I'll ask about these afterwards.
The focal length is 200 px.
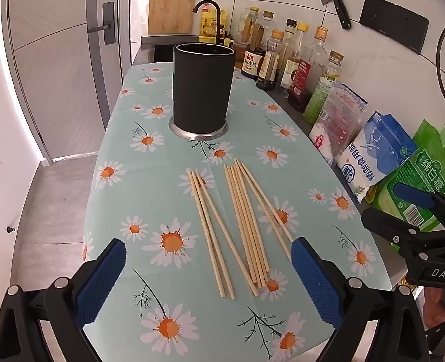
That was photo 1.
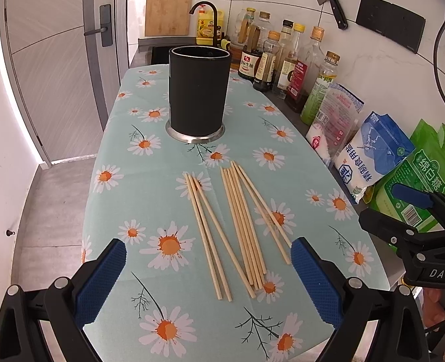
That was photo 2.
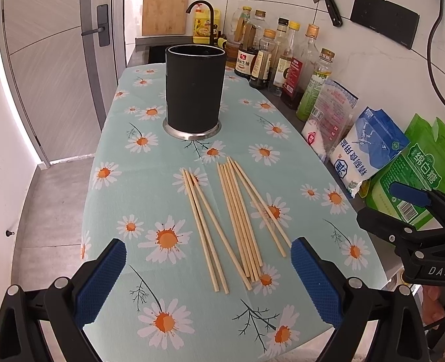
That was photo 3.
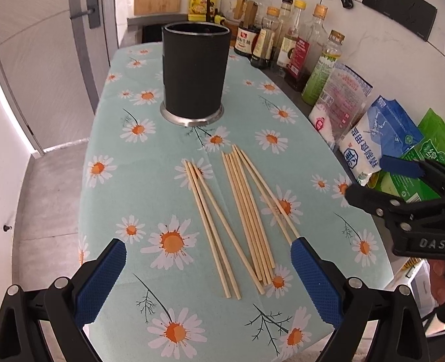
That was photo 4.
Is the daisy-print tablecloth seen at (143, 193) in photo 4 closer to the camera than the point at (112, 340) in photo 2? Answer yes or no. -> no
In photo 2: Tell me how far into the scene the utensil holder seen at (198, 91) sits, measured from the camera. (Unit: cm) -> 30.5 cm
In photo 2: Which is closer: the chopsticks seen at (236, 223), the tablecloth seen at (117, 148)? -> the chopsticks
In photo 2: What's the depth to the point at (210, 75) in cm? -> 28.9 cm
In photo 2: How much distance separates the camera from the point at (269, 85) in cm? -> 57.7 cm
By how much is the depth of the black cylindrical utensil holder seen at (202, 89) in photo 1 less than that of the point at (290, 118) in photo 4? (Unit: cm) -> 9.4 cm
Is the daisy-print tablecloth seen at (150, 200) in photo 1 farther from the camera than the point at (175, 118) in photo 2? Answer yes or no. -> no
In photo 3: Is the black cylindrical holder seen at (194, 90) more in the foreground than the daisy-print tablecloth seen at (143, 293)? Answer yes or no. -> no
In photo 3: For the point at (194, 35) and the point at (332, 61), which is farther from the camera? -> the point at (194, 35)
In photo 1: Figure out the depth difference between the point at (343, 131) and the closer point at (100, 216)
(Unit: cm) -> 9.7 cm
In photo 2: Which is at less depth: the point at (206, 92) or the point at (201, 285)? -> the point at (201, 285)
